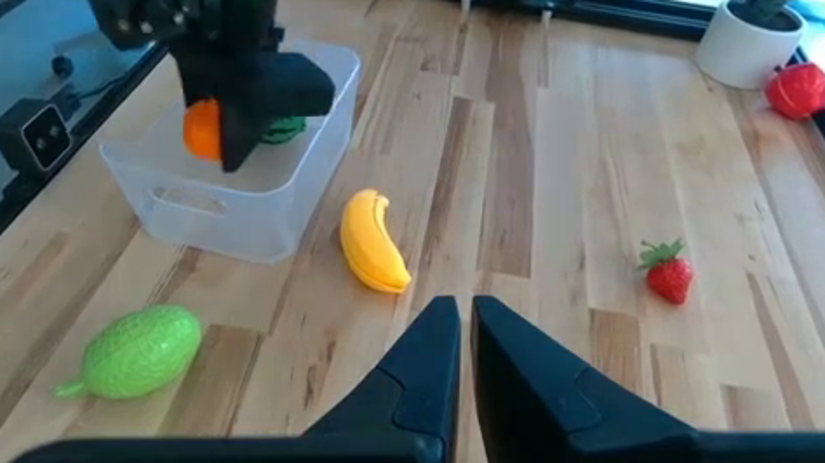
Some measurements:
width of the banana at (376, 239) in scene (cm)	3.6
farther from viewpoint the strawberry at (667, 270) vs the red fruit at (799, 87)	red fruit
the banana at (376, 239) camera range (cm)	41.5
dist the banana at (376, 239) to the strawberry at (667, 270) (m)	0.224
